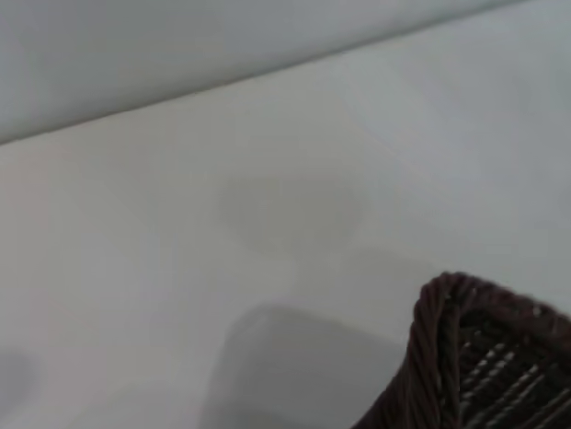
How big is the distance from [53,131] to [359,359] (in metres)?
0.23

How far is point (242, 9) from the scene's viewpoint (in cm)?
37.0

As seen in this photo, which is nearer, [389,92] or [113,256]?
[113,256]

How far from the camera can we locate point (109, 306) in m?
0.29

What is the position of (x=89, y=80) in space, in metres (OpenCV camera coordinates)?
(-0.118, -0.081, 0.338)

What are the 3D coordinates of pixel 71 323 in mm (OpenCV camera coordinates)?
(-106, 54, 276)

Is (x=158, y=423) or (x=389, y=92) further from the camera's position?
(x=389, y=92)

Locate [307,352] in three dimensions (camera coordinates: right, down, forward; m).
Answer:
(0.012, 0.074, 0.302)

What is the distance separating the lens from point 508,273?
0.39m

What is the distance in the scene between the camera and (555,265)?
0.41 meters

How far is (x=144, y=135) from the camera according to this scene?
1.185 ft

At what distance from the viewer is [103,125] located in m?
0.35

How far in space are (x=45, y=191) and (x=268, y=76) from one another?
18.7 centimetres

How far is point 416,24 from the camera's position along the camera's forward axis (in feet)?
1.77

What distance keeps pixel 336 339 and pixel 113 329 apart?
12.0cm

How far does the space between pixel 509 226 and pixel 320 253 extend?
0.16 m

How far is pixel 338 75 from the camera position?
44.9 cm

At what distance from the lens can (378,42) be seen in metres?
0.50

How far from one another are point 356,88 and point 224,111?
0.12 m

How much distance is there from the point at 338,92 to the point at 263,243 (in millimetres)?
160

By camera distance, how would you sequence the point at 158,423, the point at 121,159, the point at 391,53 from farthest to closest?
the point at 391,53 > the point at 121,159 > the point at 158,423

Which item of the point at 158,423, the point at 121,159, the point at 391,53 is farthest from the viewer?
the point at 391,53
